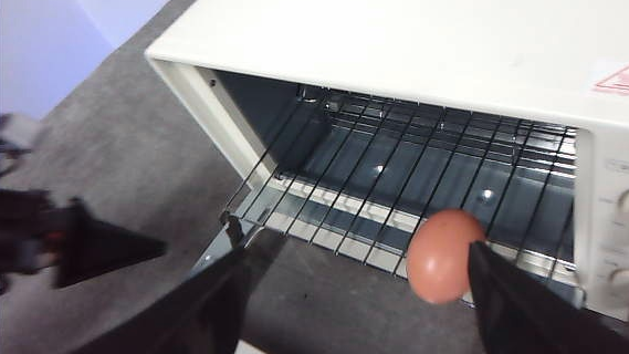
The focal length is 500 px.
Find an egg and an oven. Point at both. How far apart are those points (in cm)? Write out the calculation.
Egg: pixel (443, 256), depth: about 28.6 cm
Oven: pixel (493, 9), depth: about 26.6 cm
Gap in the image plane: about 13.8 cm
Depth gap = 28.6 - 26.6 = 2.0 cm
Distance = sqrt(gap in the image plane^2 + depth gap^2) = sqrt(13.8^2 + 2.0^2) = 13.9 cm
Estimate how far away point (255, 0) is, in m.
0.36
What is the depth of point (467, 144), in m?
0.44
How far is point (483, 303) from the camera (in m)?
0.11
